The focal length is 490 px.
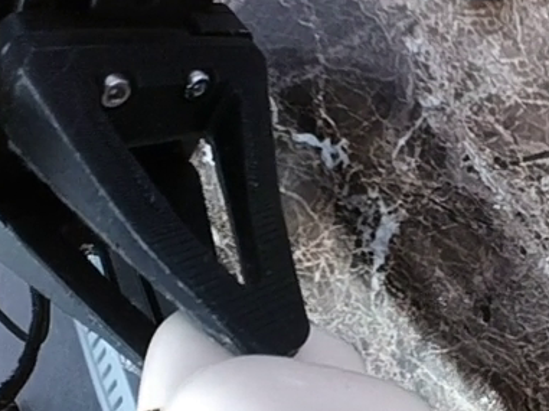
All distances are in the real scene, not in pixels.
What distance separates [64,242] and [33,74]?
0.048 meters

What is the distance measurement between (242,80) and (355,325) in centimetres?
9.8

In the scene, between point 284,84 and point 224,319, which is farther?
point 284,84

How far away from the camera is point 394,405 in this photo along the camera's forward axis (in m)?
0.083

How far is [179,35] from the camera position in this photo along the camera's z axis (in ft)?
0.365

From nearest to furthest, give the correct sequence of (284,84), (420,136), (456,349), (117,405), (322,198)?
(456,349) < (420,136) < (322,198) < (284,84) < (117,405)

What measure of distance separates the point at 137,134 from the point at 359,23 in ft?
0.401

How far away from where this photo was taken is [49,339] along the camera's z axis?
343 millimetres

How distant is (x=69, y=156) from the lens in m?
0.088

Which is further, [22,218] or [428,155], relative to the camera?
[428,155]

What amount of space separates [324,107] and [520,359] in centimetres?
12.1

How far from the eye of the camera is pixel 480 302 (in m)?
0.141

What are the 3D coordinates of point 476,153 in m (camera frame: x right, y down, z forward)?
(0.065, -0.017, 0.151)

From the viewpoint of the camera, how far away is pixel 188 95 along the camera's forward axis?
0.361 feet

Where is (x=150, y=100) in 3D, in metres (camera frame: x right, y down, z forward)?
(-0.027, -0.023, 0.104)

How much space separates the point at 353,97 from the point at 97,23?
113 millimetres

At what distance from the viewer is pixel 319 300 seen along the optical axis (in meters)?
0.184

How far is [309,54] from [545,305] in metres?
0.141

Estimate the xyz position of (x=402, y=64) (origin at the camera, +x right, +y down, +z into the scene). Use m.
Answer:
(0.047, -0.053, 0.175)

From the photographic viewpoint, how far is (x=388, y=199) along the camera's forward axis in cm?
17.1

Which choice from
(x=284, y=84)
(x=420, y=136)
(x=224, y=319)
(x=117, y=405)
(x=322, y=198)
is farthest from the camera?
(x=117, y=405)

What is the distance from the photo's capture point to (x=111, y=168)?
89 mm
